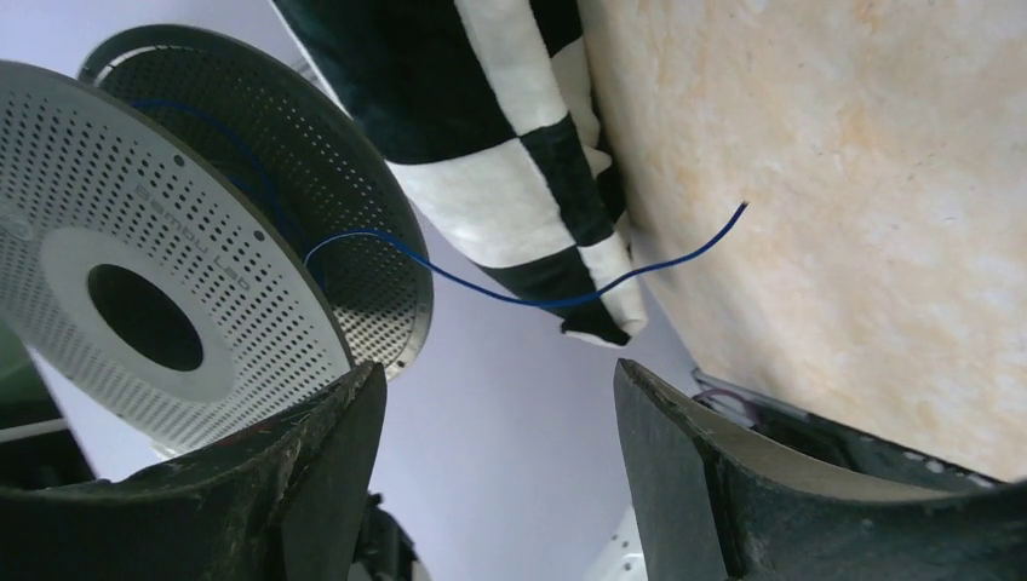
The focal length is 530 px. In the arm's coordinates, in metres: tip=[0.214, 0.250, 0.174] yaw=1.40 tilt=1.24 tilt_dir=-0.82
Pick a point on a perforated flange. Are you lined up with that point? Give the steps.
Perforated flange: pixel (161, 297)
Where the gripper would land if lowered straight down: (1021, 79)
Gap right in the picture ≈ -0.075 m
Gap up in the picture ≈ -0.057 m
Picture right, in the arm's axes = (cos(yaw), sin(yaw)) = (cos(1.40), sin(1.40)) = (0.170, 0.985)
Picture up, in the arm's axes = (-sin(yaw), cos(yaw)) = (-0.985, 0.170)
Move = gap right · picture right + gap up · picture up = -0.075 · (0.170, 0.985) + (-0.057) · (-0.985, 0.170) = (0.043, -0.084) m
New position = tip + move = (0.214, 0.250) + (0.043, -0.084) = (0.257, 0.166) m
Distance to move = √(0.043² + (-0.084)²) = 0.094 m
Lined up (within 0.02 m)? 0.094 ≥ 0.02, so no
